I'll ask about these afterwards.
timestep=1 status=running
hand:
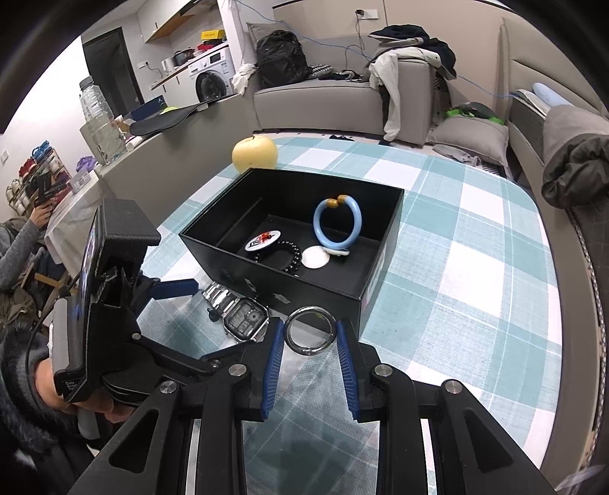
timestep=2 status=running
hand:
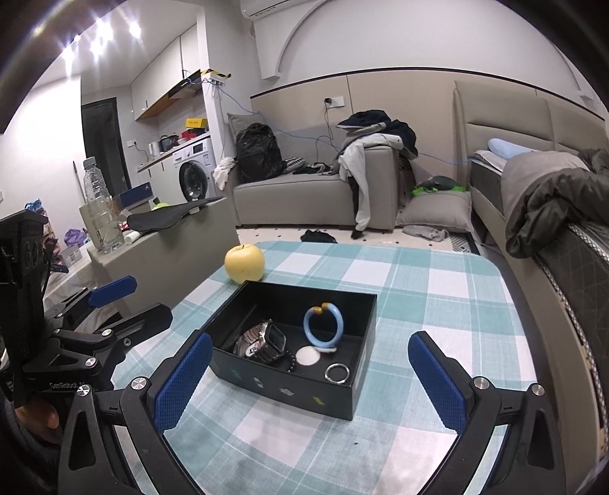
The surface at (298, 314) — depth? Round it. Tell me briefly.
About 12 inches from the camera.
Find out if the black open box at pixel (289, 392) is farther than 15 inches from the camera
No.
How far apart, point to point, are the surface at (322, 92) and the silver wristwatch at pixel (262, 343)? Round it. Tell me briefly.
roughly 83 inches
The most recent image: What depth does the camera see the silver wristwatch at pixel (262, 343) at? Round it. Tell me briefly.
I'd say 10 inches.
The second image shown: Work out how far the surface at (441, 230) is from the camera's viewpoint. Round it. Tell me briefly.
Depth: 47 inches.
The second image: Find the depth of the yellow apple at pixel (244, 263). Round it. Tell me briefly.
Roughly 16 inches from the viewpoint.
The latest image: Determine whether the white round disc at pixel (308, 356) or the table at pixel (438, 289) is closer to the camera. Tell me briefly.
The white round disc is nearer.
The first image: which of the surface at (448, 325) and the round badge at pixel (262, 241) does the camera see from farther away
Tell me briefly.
I'd go with the round badge at pixel (262, 241).
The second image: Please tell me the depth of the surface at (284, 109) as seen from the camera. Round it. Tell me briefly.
72 inches.
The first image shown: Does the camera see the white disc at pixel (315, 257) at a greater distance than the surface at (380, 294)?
Yes.
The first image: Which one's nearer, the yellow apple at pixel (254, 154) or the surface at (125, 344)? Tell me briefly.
Going with the surface at (125, 344).
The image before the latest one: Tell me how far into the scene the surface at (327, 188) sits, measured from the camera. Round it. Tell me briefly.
Its depth is about 9 inches.
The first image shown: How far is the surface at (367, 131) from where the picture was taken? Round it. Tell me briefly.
Maybe 46 inches.
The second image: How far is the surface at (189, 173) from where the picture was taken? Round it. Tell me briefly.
78 inches from the camera.
